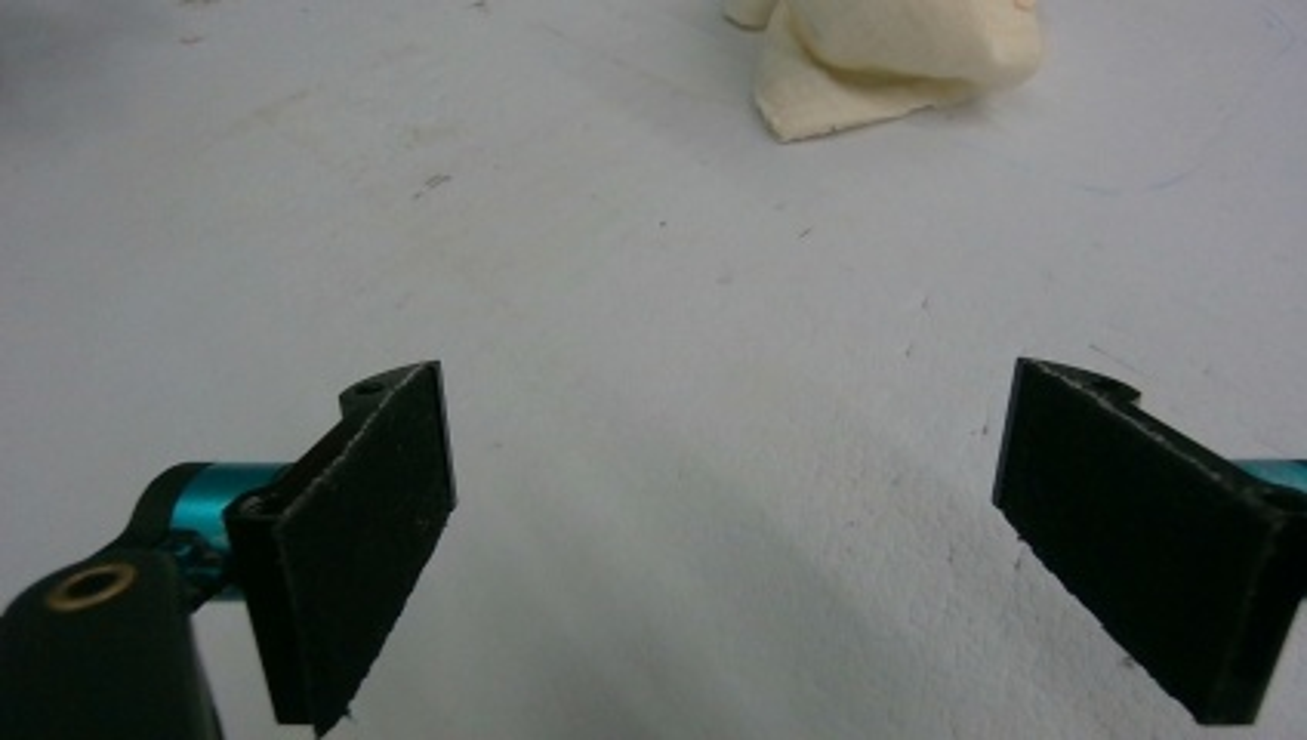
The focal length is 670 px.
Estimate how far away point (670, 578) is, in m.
0.138
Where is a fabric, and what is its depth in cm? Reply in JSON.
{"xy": [867, 60], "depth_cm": 23.0}
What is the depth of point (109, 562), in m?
0.060
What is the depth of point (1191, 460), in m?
0.067
